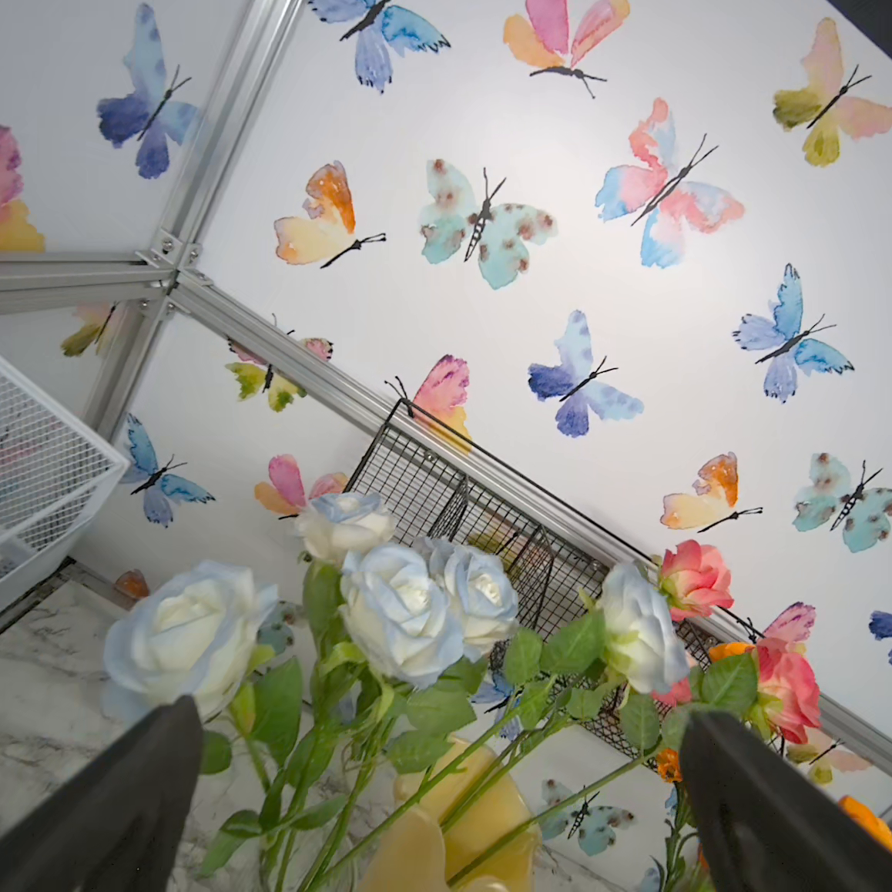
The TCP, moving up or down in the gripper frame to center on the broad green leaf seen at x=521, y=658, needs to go 21.8 cm down.
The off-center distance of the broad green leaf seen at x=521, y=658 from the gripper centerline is 6.1 cm right.
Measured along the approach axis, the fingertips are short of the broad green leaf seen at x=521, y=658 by 20.8 cm.
